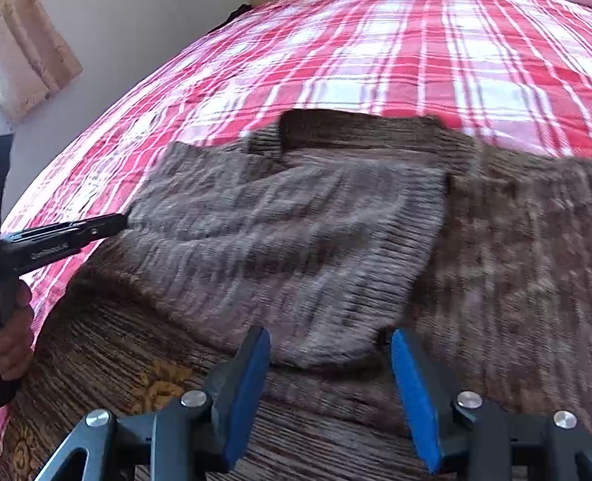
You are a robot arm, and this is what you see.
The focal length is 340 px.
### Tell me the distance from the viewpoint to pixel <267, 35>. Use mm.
672

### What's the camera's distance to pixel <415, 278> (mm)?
152

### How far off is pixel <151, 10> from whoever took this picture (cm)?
142.8

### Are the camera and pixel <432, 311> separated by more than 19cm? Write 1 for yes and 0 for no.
0

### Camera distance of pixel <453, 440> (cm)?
5.9

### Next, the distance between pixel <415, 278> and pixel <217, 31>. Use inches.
43.9

